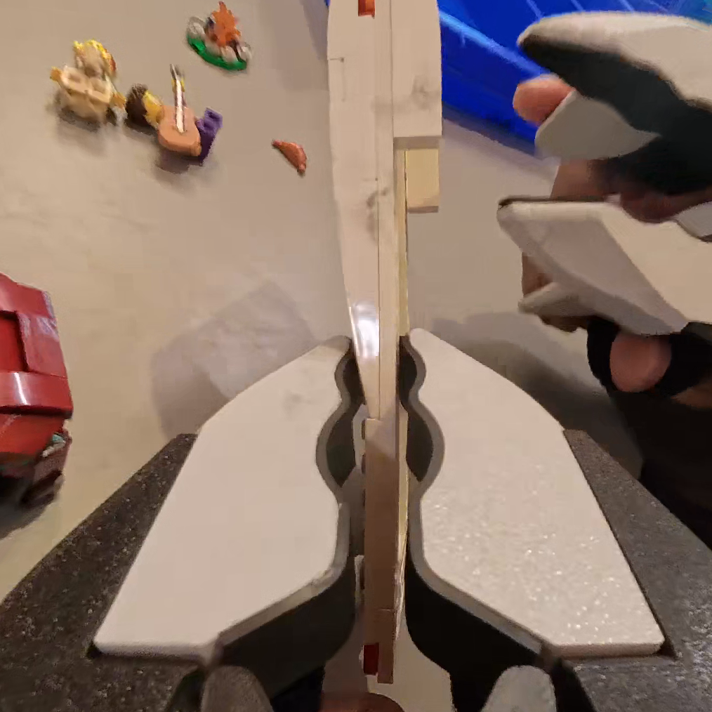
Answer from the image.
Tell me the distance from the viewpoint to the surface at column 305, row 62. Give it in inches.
Roughly 13.5 inches.
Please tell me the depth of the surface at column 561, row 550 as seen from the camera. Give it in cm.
About 7.2 centimetres from the camera.
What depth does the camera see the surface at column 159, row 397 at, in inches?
7.0 inches.
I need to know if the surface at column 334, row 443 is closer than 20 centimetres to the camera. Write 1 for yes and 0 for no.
1
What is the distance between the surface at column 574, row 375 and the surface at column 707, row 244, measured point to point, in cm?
Roughly 16.7 centimetres.
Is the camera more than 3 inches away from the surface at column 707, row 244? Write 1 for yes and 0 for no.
1
